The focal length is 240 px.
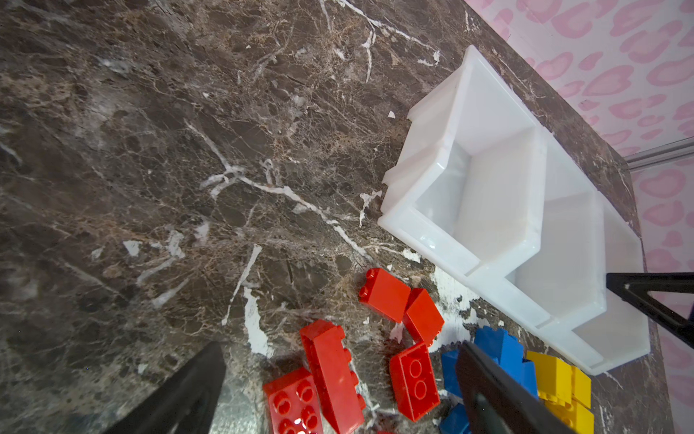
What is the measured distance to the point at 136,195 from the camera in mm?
160

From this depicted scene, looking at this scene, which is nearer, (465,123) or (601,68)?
(465,123)

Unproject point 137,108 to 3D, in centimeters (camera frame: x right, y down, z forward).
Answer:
(-14.0, -7.0, 17.0)

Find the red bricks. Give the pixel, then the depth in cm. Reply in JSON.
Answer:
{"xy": [329, 360], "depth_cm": 16.6}

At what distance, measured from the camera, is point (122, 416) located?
138 mm

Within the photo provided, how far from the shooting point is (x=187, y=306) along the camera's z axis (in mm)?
161

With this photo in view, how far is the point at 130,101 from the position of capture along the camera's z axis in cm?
16.9

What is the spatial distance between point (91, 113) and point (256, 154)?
0.10 m

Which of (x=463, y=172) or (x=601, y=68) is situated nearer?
(x=463, y=172)

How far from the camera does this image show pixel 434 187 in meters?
0.29

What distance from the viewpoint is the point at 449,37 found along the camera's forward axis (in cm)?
36.8

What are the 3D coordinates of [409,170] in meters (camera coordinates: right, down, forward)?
(0.061, -0.037, 0.210)

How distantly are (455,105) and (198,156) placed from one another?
210 millimetres

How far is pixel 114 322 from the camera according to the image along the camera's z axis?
5.67 inches

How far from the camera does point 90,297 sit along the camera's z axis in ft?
0.46

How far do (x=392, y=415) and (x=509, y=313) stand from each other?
15.7cm

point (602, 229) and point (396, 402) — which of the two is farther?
point (602, 229)

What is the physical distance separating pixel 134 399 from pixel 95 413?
1.7cm
